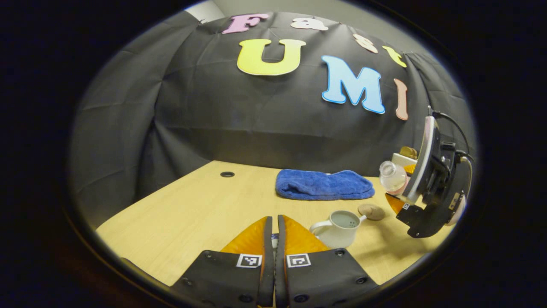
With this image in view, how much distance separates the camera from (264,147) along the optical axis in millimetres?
630

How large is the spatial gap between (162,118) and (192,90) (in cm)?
24.8

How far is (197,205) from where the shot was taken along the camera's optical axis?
287 millimetres

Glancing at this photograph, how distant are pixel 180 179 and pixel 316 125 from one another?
62.3 centimetres

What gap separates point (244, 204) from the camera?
13.21 inches

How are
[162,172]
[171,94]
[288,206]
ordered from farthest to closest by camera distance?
1. [162,172]
2. [171,94]
3. [288,206]

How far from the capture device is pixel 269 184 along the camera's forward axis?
1.580ft

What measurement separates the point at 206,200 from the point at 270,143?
0.40 m

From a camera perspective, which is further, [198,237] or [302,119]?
[302,119]

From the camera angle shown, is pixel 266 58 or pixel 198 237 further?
pixel 266 58

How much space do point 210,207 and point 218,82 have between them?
60.4 cm

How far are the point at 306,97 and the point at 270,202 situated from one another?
525 millimetres

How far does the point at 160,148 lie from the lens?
0.58 metres

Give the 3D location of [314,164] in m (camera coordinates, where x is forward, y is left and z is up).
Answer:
(0.648, -0.199, -0.038)

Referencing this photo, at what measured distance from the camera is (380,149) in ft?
1.93

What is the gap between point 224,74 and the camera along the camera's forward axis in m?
0.51

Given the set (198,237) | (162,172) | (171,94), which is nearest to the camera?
(198,237)

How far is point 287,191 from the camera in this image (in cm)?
40.3

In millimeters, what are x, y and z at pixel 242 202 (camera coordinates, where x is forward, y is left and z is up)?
(341, 85, -138)

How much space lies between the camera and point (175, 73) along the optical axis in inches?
18.05

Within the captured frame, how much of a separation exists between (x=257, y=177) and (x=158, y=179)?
2.198 feet

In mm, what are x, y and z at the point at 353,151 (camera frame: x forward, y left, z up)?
(620, -409, 37)

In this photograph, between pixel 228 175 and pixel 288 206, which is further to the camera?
pixel 228 175
